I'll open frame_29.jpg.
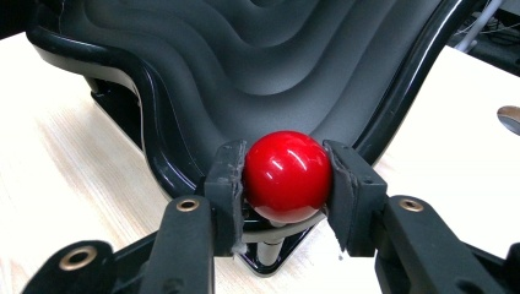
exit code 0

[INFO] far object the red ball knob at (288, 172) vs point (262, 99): point (262, 99)
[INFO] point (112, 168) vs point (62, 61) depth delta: 3.2 inches
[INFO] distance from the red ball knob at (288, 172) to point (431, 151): 10.1 inches
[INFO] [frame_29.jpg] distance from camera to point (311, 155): 3.2 inches
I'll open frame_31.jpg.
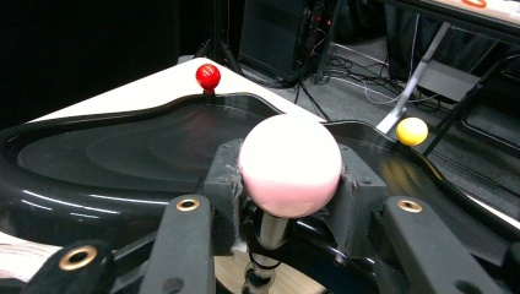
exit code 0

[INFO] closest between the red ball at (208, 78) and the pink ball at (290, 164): the pink ball
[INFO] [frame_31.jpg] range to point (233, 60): 61.3 inches
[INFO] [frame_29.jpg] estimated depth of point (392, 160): 10.4 inches
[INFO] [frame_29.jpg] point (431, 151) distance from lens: 10.7 inches
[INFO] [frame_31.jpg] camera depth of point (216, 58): 62.0 inches
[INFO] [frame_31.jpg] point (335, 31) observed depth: 56.7 inches
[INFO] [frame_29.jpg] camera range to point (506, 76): 13.7 inches
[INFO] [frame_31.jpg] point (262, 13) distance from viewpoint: 60.8 inches
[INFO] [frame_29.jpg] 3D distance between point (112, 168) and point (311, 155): 9.0 inches
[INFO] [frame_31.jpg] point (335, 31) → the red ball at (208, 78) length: 52.4 inches
